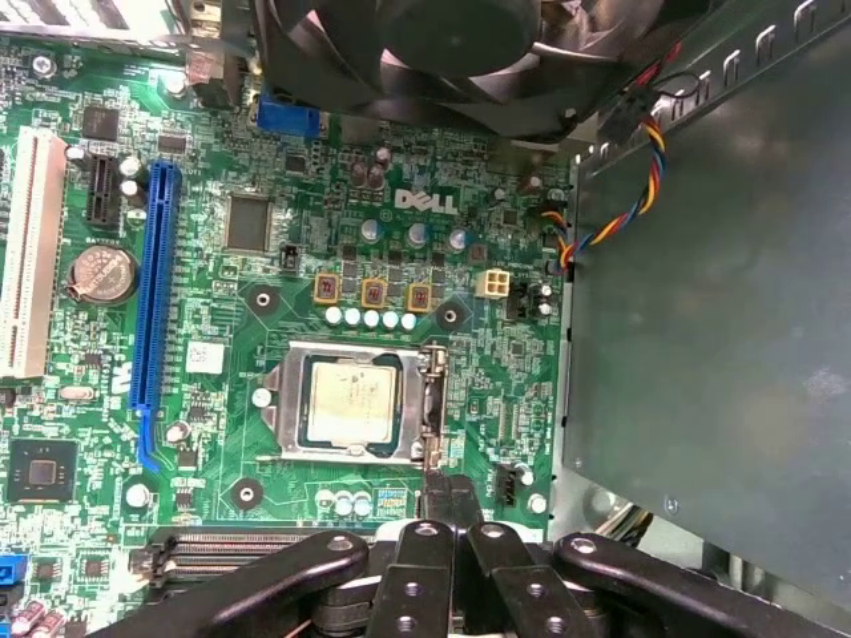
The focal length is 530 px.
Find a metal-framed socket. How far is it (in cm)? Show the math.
Position in the image: (282, 398)
Endpoints: (277, 399), (423, 408)
Size in pixels = √((423 - 277)² + (408 - 399)²) = 146 px
True size ≈ 5.8 cm
Distance = focal length × true size / size in pixels = 530 × 5.8 / 146 = 21.1 cm
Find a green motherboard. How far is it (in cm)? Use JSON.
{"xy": [504, 359], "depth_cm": 22.5}
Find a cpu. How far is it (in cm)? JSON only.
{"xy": [349, 403], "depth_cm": 20.5}
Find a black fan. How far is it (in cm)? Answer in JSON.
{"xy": [439, 53], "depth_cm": 12.8}
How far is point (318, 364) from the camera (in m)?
0.205
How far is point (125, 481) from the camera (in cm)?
19.5
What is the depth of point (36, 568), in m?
0.188
